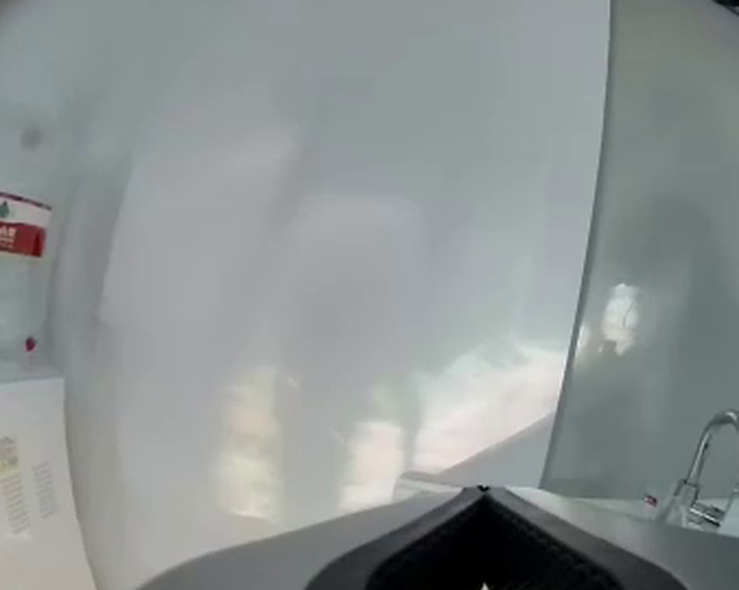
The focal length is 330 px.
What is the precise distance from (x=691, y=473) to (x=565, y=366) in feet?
1.031

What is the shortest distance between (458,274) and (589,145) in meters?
0.361

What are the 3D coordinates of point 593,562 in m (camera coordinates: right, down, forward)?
(0.043, 0.057, 0.044)

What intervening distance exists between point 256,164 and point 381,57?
31.5 centimetres

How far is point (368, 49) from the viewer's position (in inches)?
24.25

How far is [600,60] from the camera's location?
0.519 metres

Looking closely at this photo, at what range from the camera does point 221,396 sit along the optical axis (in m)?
0.594

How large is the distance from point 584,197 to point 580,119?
0.560 feet

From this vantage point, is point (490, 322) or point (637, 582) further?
point (490, 322)

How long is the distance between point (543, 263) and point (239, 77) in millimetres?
728

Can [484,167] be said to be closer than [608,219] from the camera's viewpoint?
Yes

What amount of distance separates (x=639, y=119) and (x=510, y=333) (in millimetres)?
729

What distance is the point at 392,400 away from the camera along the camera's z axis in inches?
20.76

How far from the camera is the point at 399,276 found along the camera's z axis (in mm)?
547

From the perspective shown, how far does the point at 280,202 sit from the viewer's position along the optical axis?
0.607m

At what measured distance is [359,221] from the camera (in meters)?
0.571

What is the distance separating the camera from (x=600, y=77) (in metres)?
0.514

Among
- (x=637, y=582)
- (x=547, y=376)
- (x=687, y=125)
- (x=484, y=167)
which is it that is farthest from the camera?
(x=687, y=125)

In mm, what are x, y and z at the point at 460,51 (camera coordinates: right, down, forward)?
(148, -494, 577)

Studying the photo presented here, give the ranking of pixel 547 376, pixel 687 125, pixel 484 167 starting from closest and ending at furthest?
1. pixel 547 376
2. pixel 484 167
3. pixel 687 125

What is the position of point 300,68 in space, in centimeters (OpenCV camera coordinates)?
(-16.2, -45.7, 64.0)

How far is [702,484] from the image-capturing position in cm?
40.6

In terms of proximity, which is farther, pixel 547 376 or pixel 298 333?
pixel 298 333
